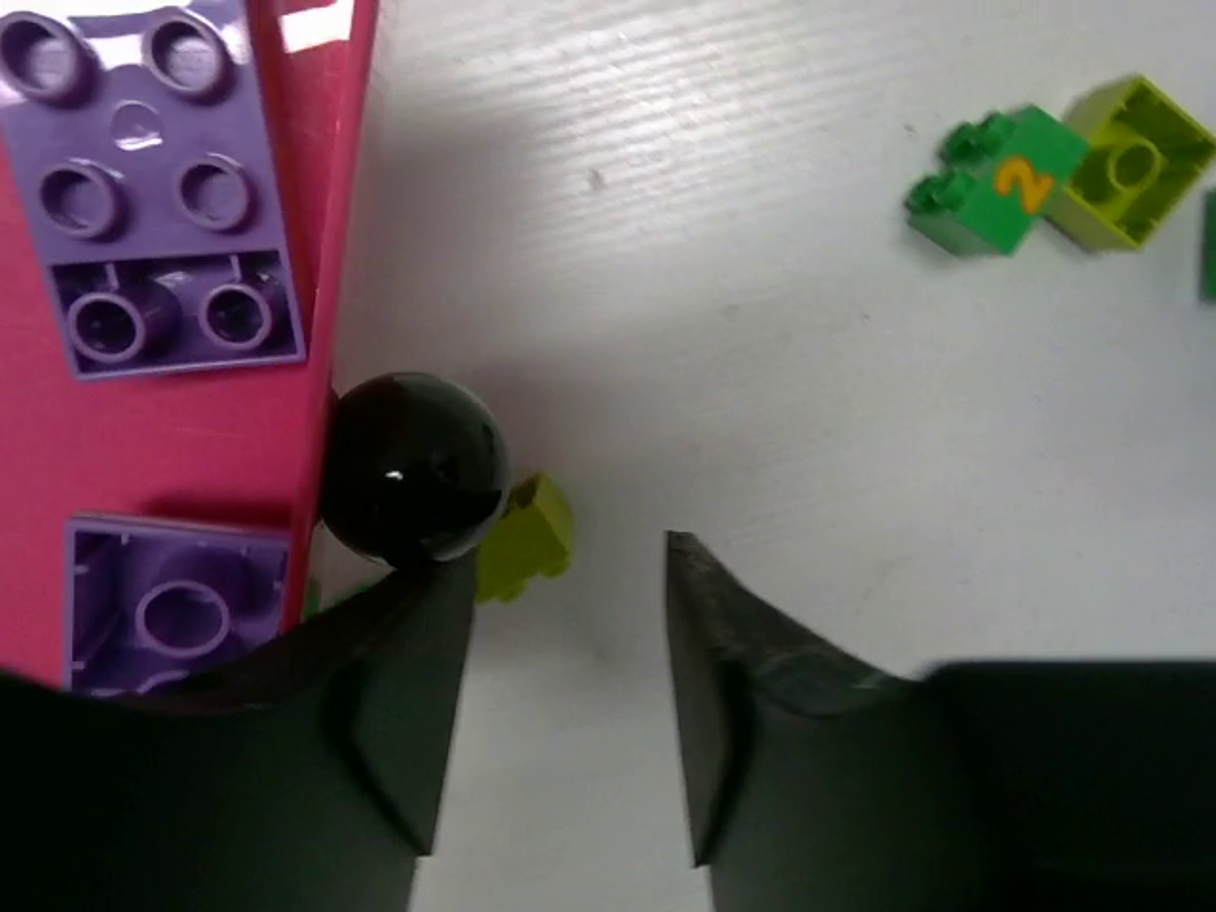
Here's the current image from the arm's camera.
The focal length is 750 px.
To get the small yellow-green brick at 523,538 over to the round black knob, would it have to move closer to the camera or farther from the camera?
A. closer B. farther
A.
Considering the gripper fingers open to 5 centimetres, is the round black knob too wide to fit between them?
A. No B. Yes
A.
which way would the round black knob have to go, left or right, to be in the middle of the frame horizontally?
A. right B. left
A.
